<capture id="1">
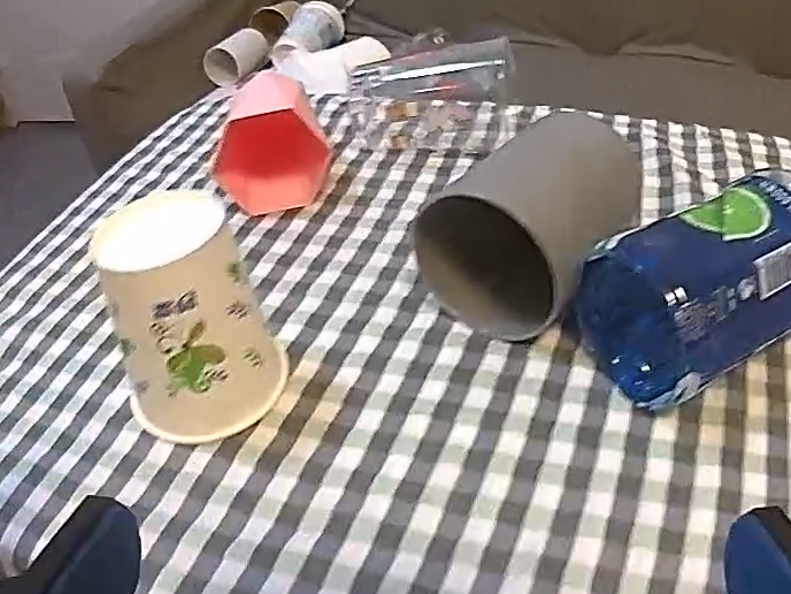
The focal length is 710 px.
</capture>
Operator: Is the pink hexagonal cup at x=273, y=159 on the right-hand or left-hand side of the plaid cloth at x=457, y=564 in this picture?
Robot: left
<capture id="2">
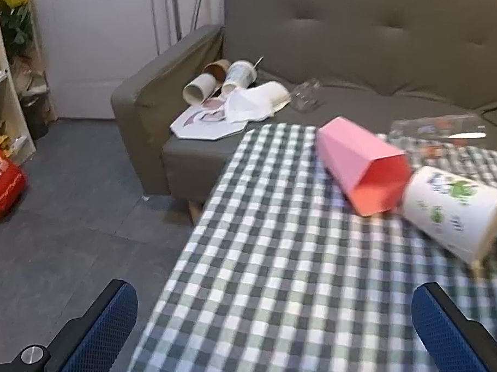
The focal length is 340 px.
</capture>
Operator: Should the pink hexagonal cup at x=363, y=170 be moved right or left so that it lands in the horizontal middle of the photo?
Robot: left
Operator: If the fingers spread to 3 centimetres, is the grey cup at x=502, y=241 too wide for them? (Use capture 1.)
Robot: yes
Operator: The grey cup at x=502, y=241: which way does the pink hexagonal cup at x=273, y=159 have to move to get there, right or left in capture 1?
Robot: right
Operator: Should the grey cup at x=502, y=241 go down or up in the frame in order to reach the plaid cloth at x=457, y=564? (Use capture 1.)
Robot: down
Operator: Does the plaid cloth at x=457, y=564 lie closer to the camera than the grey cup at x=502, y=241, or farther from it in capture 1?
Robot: closer
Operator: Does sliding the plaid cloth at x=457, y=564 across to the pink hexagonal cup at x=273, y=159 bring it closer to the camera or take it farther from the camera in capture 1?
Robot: farther
